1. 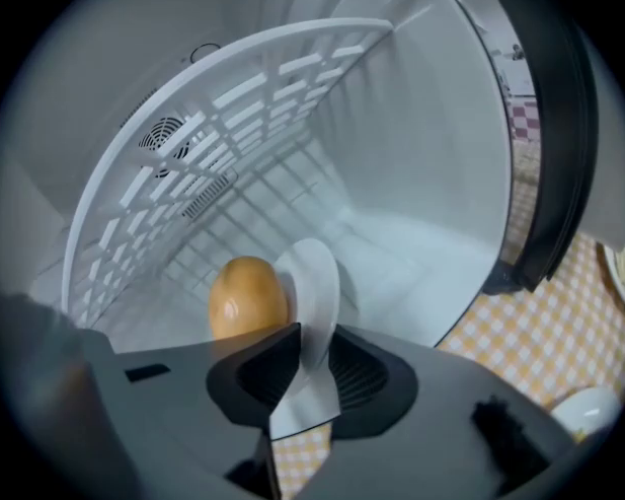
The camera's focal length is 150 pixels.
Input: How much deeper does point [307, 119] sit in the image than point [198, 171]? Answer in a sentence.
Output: How much farther point [307, 119] is than point [198, 171] from the camera: 2.6 in.
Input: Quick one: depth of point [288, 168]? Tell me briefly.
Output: Point [288, 168] has a depth from the camera of 7.7 in.
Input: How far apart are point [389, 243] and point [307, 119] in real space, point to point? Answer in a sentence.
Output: The segment joining point [389, 243] and point [307, 119] has a length of 7.5 in.
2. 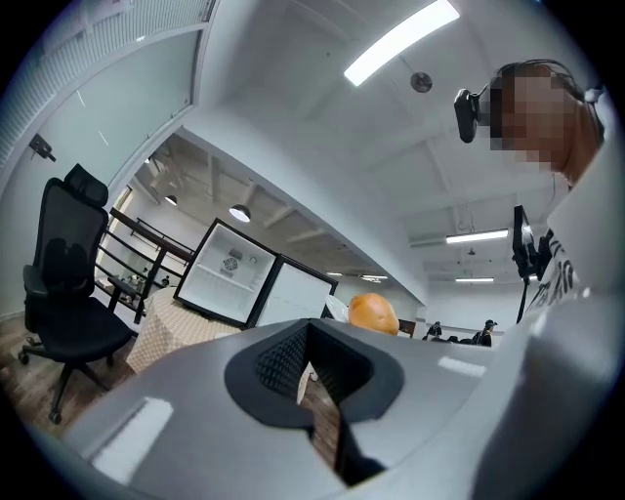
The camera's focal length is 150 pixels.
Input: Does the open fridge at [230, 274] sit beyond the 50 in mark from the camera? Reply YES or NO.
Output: NO.
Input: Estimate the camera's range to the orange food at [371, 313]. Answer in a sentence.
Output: The estimated depth of the orange food at [371, 313] from the camera is 7.9 in.
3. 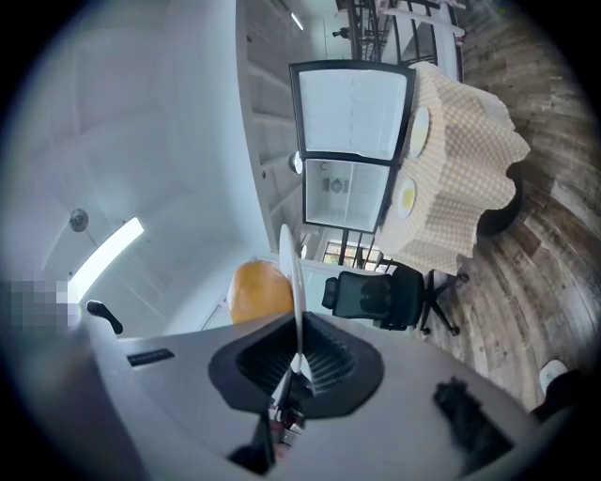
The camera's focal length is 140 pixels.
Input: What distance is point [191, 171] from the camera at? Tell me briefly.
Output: The z-distance from the camera to point [191, 171] is 75.0 in.
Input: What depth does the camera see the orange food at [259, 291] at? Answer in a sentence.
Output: The orange food at [259, 291] lies at roughly 4.3 in from the camera.
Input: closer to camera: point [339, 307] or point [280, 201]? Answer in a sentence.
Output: Measured from the camera, the closer of point [339, 307] and point [280, 201] is point [339, 307].
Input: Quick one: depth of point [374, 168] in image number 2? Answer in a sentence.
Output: Point [374, 168] in image number 2 lies at roughly 102.4 in from the camera.
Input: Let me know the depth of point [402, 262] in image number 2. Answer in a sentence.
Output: Seen from the camera, point [402, 262] in image number 2 lies at a depth of 140.1 in.
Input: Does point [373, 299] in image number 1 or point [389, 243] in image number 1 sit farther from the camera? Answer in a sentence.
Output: Seen from the camera, of point [373, 299] in image number 1 and point [389, 243] in image number 1 the further one is point [389, 243] in image number 1.
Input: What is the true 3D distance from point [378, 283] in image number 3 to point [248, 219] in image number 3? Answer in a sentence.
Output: The real-world distance between point [378, 283] in image number 3 and point [248, 219] in image number 3 is approximately 78.5 in.
